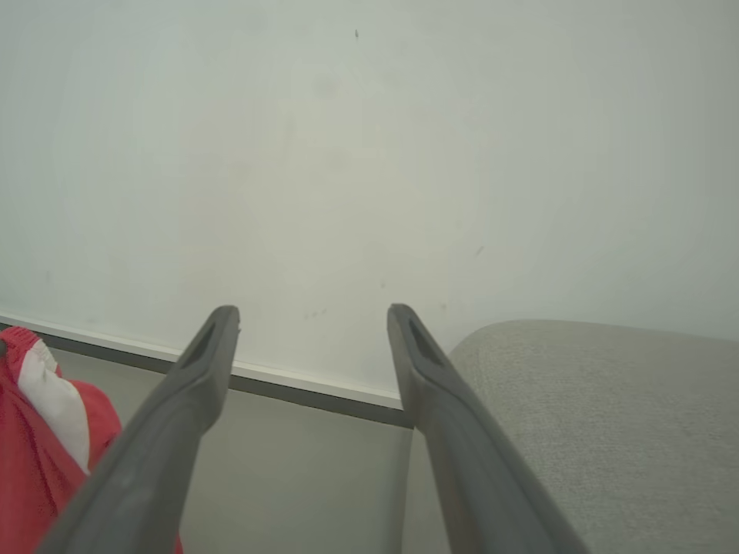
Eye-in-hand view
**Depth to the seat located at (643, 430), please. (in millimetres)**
approx. 252 mm

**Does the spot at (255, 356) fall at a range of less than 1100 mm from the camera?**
yes

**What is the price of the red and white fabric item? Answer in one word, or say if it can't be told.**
Unknown

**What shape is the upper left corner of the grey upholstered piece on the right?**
Smoothly rounded

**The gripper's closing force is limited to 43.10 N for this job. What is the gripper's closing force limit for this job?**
The closing force limit is 43.10 N.

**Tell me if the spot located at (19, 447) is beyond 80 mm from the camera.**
yes

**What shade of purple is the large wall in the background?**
It's not purple; it's whitish.

